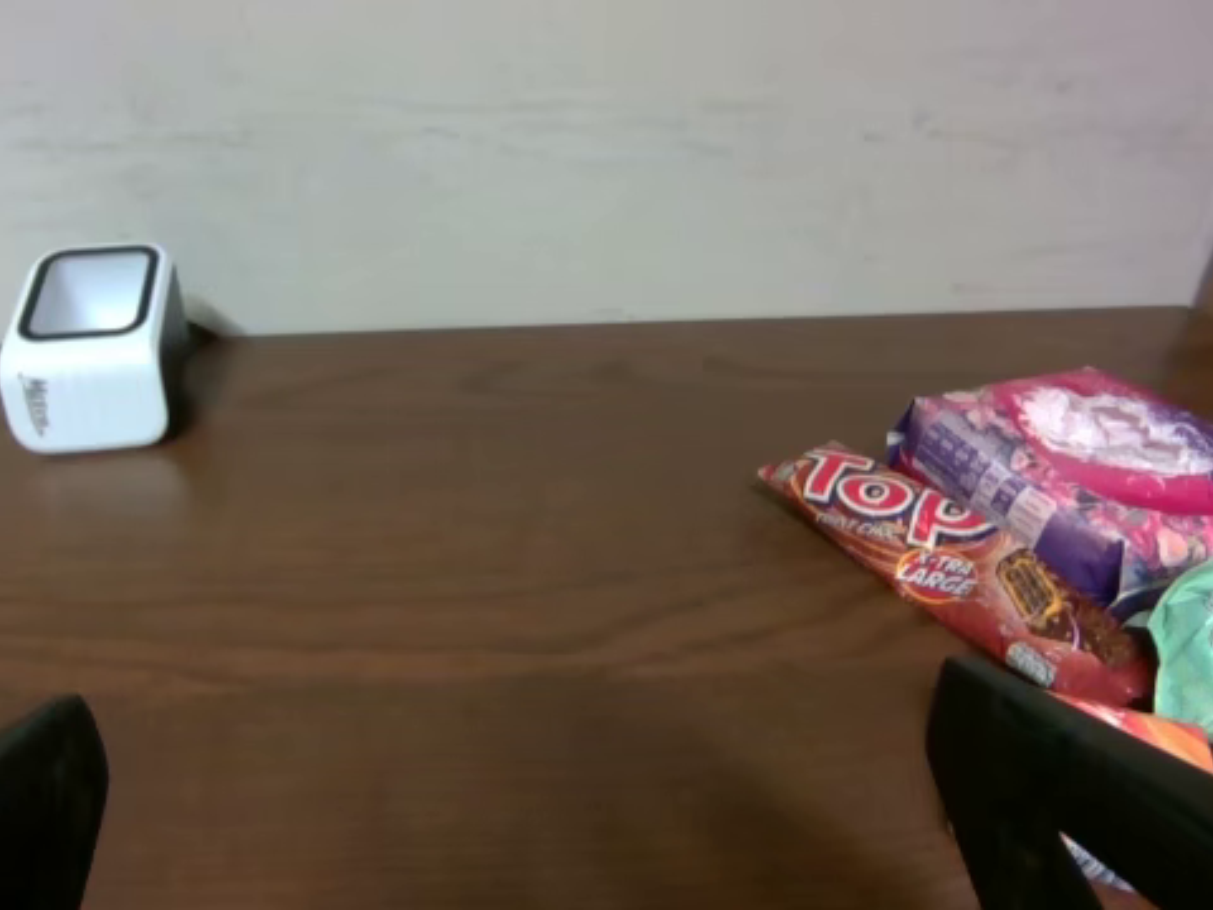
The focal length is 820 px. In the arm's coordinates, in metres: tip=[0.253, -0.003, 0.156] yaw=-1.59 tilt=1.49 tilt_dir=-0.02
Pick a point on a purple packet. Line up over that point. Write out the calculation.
Purple packet: at (1108, 468)
Spot straight below the gripper: below the image
Error right in the image ≈ 0.249 m
Error up in the image ≈ 0.222 m
Image right, in the arm's axes = (cos(yaw), sin(yaw)) = (cos(-1.59), sin(-1.59)) = (-0.019, -1.000)
Image up, in the arm's axes = (-sin(yaw), cos(yaw)) = (1.000, -0.019)
Move = error right * image right + error up * image up = 0.249 * (-0.019, -1.000) + 0.222 * (1.000, -0.019) = (0.217, -0.253) m
Target = tip + move = (0.253, -0.003) + (0.217, -0.253) = (0.470, -0.256) m
Length of the move = sqrt(0.217^2 + (-0.253)^2) = 0.333 m
Lined up before the move (within 0.02 m)? 0.333 >= 0.02, so no
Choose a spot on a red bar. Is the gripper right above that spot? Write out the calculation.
Red bar: at (933, 547)
Spot straight below the gripper: below the image
Error right in the image ≈ 0.182 m
Error up in the image ≈ 0.215 m
Image right, in the arm's axes = (cos(yaw), sin(yaw)) = (cos(-1.59), sin(-1.59)) = (-0.019, -1.000)
Image up, in the arm's axes = (-sin(yaw), cos(yaw)) = (1.000, -0.019)
Move = error right * image right + error up * image up = 0.182 * (-0.019, -1.000) + 0.215 * (1.000, -0.019) = (0.212, -0.186) m
Target = tip + move = (0.253, -0.003) + (0.212, -0.186) = (0.465, -0.189) m
Length of the move = sqrt(0.212^2 + (-0.186)^2) = 0.282 m
Lined up (within 0.02 m)? 0.282 >= 0.02, so no
